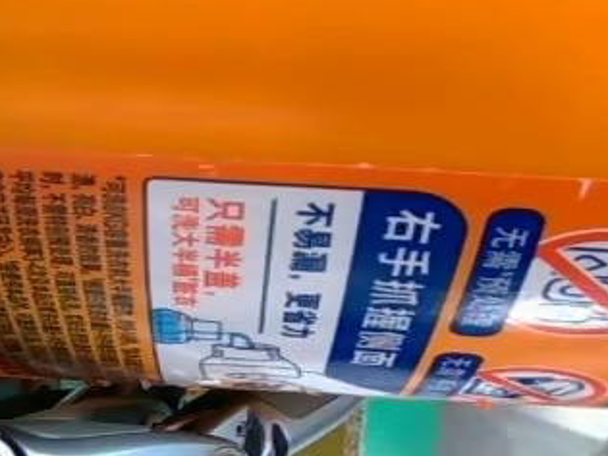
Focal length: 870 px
- The spot at (20, 20) — depth? Measure in millimetres.
- 75 millimeters
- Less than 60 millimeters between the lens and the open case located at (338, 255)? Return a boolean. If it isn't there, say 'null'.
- null
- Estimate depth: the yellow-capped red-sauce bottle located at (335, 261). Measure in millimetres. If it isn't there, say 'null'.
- null
- Let me know the depth of the spot at (325, 45). Measure in millimetres.
- 78 millimeters
- Locate the bottle and estimate the distance from the camera (millimetres). If it isn't there, say 'null'.
- (205, 51), 77 millimeters
